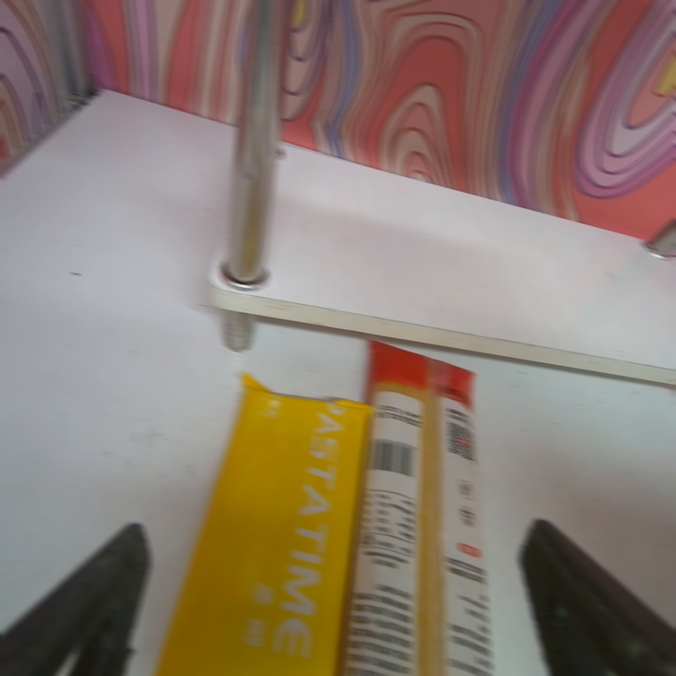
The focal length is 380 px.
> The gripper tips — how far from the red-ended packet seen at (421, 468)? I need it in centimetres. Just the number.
15.3
